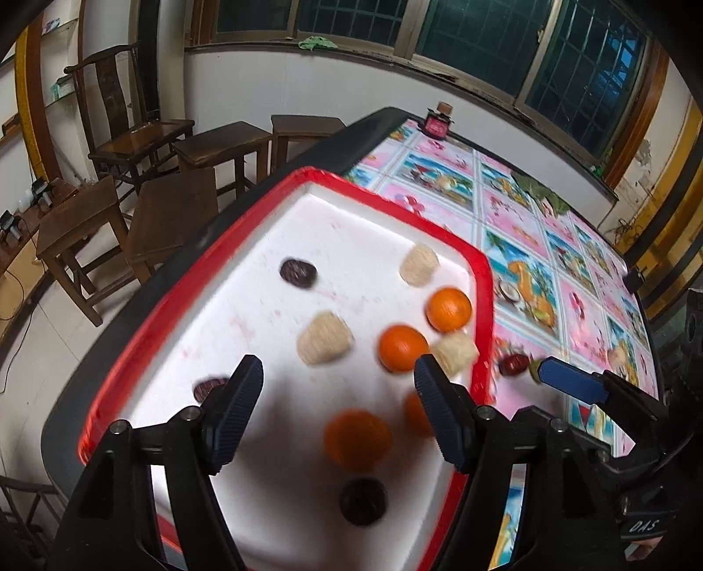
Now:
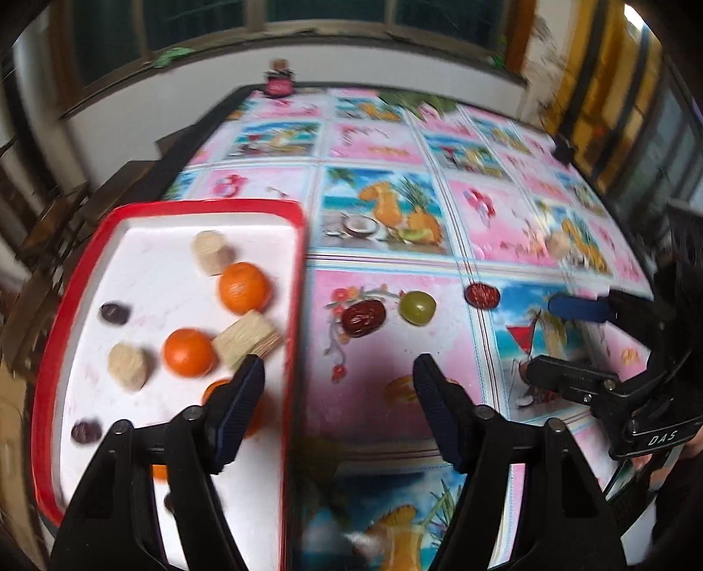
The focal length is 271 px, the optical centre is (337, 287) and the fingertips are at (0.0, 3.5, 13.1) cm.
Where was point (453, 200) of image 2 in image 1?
[562, 297]
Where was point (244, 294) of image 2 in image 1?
[460, 315]
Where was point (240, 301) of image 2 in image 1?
[455, 320]
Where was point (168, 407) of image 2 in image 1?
[355, 394]
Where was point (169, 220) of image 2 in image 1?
[364, 210]
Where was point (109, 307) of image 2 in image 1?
[303, 266]
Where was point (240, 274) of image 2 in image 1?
[460, 299]
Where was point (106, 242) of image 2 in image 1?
[287, 195]
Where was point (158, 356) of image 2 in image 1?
[352, 339]
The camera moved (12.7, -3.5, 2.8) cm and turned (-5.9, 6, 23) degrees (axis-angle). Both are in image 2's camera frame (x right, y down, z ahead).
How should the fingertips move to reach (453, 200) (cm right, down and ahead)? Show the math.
Same point in image 1: (562, 297)
Lens distortion: too large to triangulate
Depth by eye ≈ 27.6 cm
Right of the camera ≈ 13.1 cm
Down from the camera ≈ -9.9 cm
Offset = (right, down, depth) - fingertips = (13.1, -9.9, 27.6) - (0.0, 3.5, 13.1) = (13.1, -13.4, 14.5) cm
If I closed now, would that point be between the fingertips? no
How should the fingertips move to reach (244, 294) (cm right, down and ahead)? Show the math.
Same point in image 1: (460, 315)
Lens distortion: too large to triangulate
Depth by eye ≈ 16.5 cm
Right of the camera ≈ -5.9 cm
Down from the camera ≈ 0.4 cm
Offset = (right, down, depth) - fingertips = (-5.9, 0.4, 16.5) - (0.0, 3.5, 13.1) = (-5.9, -3.1, 3.4) cm
If I closed now, would that point be between the fingertips? no
